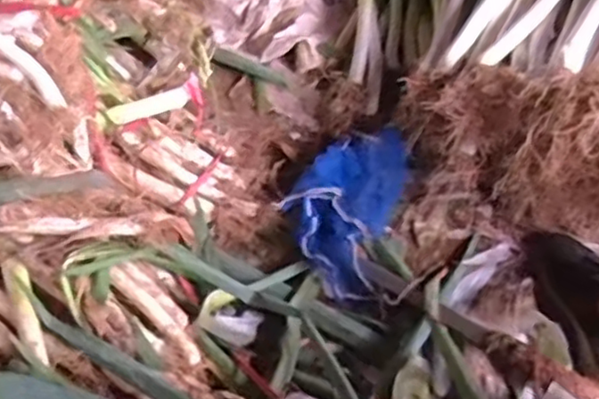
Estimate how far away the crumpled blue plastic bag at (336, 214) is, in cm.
94.3
